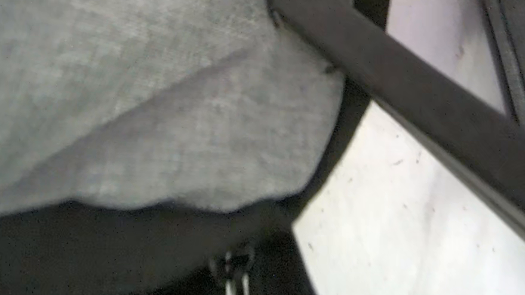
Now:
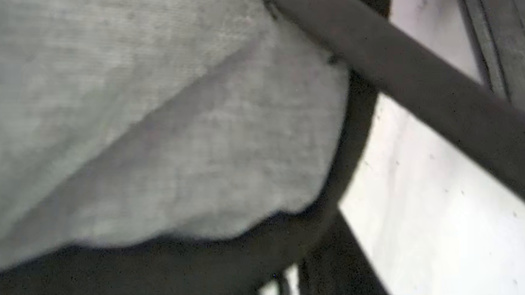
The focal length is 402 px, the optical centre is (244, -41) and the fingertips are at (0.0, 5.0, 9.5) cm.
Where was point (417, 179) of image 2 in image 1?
[451, 229]
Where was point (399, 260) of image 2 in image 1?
out of view
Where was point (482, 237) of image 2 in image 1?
out of view
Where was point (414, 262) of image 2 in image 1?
out of view
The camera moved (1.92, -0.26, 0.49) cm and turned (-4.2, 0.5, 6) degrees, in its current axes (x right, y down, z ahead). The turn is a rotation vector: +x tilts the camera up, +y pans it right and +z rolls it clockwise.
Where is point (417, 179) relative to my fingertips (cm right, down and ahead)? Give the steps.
Same point in image 1: (451, 229)
Lens distortion: small
With the camera's turn undone = (451, 229) rotated by (4.2, -0.5, -6) degrees = (462, 166)
Parallax in x = 462 - 417 = 45 px
Pixels from centre = 462 - 244 = 218 px
Depth = (focal length * move right - pixels from centre * move ahead) / parallax = (402 * 1.92 - 218 * 0.49) / 45 = (771.84 - 106.82) / 45 = 665.02 / 45 = 14.8 cm
Right of the camera ≈ 6.4 cm
Down from the camera ≈ 7.6 cm
Offset = (right, down, depth) - fingertips = (6.4, 7.6, 14.8) - (0.0, 5.0, 9.5) = (6.4, 2.6, 5.3) cm
Between the fingers? no
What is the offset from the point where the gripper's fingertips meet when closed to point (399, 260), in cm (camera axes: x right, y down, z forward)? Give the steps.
Same point in image 1: out of view, so can't triangulate
Depth ≈ 12.9 cm
Right of the camera ≈ 5.0 cm
Down from the camera ≈ 9.1 cm
Offset = (right, down, depth) - fingertips = (5.0, 9.1, 12.9) - (0.0, 5.0, 9.5) = (5.0, 4.1, 3.4) cm
Between the fingers? no
